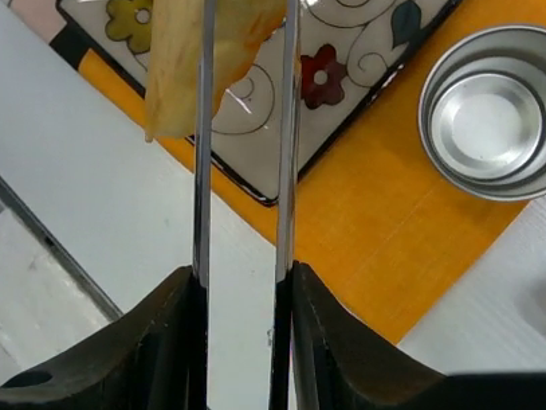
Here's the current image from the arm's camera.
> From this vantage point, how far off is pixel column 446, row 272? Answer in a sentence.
In this image, the depth of pixel column 446, row 272 is roughly 12.4 inches.
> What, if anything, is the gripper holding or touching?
The gripper appears to be holding a pale yellow item between its two metal fingers.
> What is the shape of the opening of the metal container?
It is round.
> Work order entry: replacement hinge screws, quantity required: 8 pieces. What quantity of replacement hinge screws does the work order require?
8 pieces
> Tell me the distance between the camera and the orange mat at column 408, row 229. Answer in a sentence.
The camera is separated from the orange mat at column 408, row 229 by 12.5 inches.
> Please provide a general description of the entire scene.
A gripper with two long metal fingers is positioned over a light-coloured surface, with a pale yellow item between its fingers. Beneath the item is a dark-edged plate decorated with flowers and swirls, resting partly on an orange mat. A silver metal container also stands on the mat.
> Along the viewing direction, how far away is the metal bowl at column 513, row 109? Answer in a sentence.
Relative to the camera, the metal bowl at column 513, row 109 sits at a depth of 11.6 inches.
